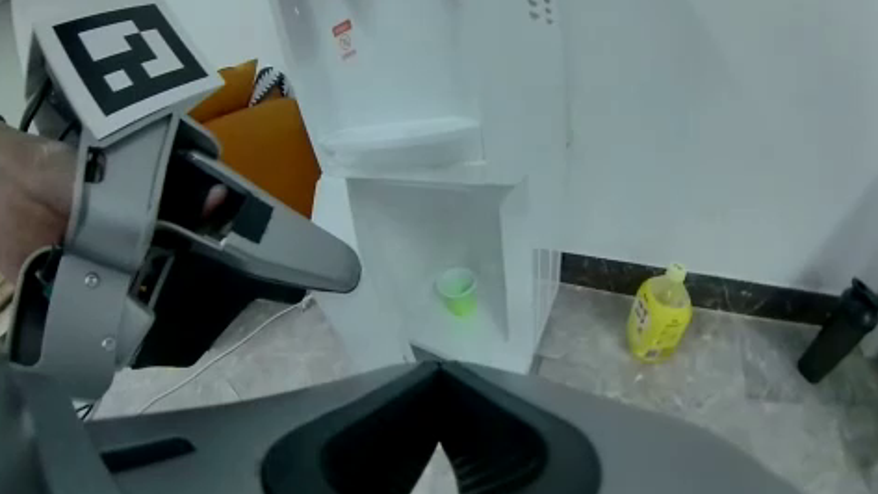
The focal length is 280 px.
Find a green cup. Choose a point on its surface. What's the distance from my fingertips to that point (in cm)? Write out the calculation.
Where the fingertips would meet: pixel (424, 358), depth ≈ 10.7 cm
Green cup: pixel (455, 285), depth ≈ 51.2 cm
Forward = object depth - fingertip depth = 51.2 - 10.7 = 40.5 cm
Right of the fingertips ≈ 3.3 cm
Down from the fingertips ≈ 5.6 cm
Straight-line distance = √(forward² + right² + down²) = √(40.5² + 3.3² + 5.6²) = 41.0 cm
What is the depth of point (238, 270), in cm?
10.5
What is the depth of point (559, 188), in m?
0.46
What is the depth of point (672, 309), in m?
0.36
